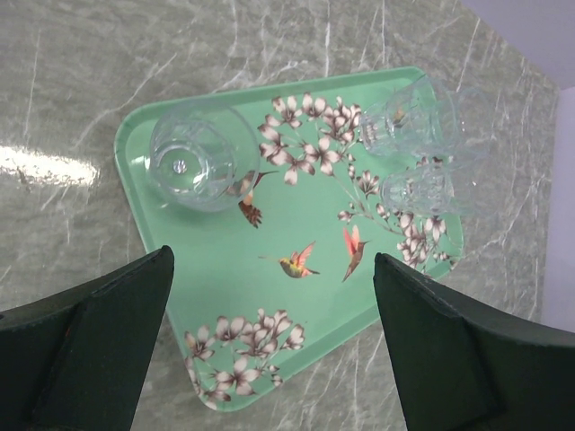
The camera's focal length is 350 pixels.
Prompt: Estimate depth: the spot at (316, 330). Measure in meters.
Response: 0.420

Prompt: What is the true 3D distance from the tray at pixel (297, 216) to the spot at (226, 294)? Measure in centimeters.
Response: 11.7

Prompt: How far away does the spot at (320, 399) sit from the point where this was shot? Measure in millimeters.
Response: 427

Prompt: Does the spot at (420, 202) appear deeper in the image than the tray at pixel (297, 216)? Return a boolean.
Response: True

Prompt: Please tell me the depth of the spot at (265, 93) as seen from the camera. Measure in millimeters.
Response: 380

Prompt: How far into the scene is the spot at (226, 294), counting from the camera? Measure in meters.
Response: 0.361

